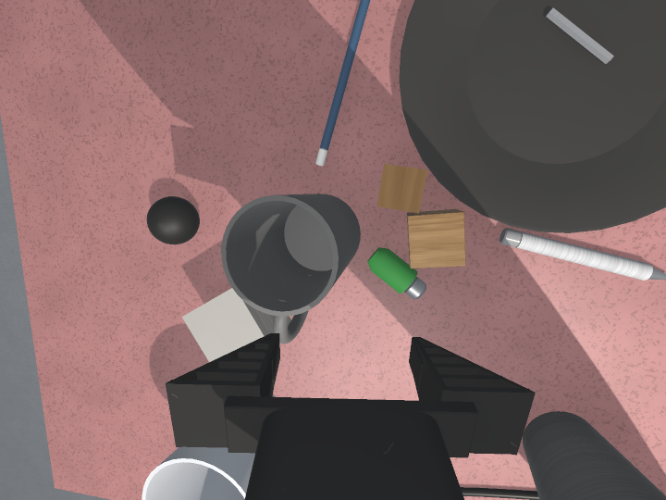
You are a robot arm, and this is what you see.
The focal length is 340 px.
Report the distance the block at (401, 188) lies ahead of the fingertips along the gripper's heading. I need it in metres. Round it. 0.11 m.
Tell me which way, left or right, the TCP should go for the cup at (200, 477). Left.
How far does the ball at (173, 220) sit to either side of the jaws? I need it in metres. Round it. 0.14 m to the left.
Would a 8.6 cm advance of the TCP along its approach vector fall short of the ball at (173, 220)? Yes.
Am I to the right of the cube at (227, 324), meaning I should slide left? Yes.
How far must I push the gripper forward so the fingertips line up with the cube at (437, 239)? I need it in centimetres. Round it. 9 cm.
